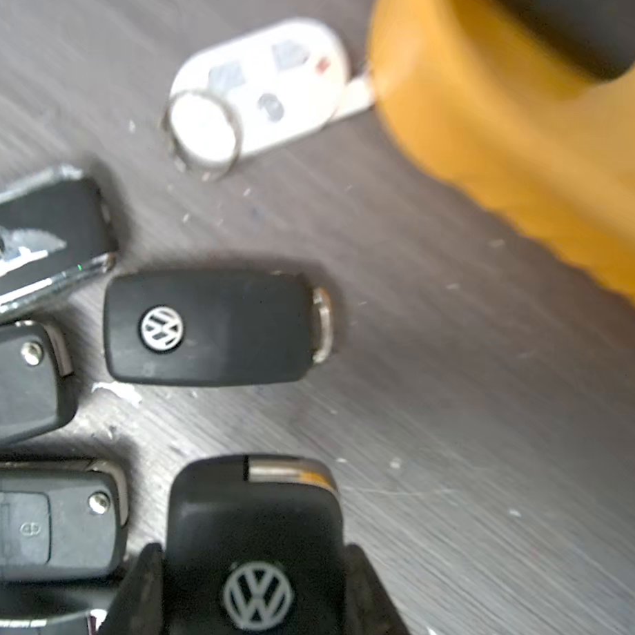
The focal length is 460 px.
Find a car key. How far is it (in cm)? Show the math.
Position in the image: (192, 326)
Endpoints: (104, 327), (331, 327)
Span in pixels = 331 − 104 = 227 px
Actual span ≈ 7.0 cm
Depth = focal length × actual span ÷ span in pixels = 460 × 7.0 ÷ 227 = 14.2 cm
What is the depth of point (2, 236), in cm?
13.5
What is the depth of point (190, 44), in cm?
14.9
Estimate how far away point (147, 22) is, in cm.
14.8
